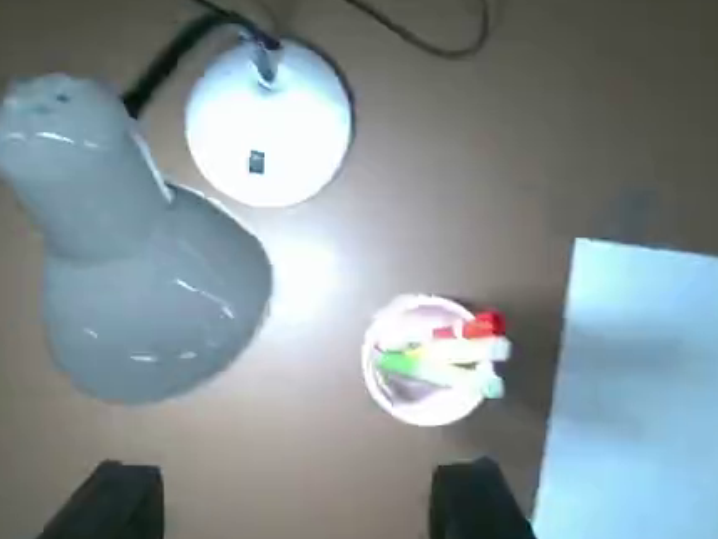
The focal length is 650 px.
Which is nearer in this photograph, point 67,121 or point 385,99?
point 67,121

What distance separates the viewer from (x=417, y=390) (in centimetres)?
49.5

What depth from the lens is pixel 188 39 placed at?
0.302 m

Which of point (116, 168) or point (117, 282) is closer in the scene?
point (116, 168)

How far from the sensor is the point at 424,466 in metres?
0.548

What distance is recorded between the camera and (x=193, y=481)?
1.815ft

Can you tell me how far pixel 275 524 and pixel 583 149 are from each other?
41.0 centimetres

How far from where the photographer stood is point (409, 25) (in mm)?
543

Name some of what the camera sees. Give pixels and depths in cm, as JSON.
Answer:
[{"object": "small dark rectangle", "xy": [256, 161], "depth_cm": 51.5}]

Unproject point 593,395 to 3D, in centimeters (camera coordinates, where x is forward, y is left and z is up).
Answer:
(54.5, -19.5, -10.6)

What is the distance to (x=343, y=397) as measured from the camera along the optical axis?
549 millimetres

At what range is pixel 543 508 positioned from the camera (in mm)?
547

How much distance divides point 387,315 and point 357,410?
8.5cm

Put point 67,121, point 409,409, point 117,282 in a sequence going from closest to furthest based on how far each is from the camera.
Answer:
point 67,121
point 117,282
point 409,409

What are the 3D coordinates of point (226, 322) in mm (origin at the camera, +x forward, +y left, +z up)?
(285, 59, -23)

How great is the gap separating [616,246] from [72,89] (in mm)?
448

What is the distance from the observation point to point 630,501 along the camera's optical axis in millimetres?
545

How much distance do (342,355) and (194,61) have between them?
28.0 cm
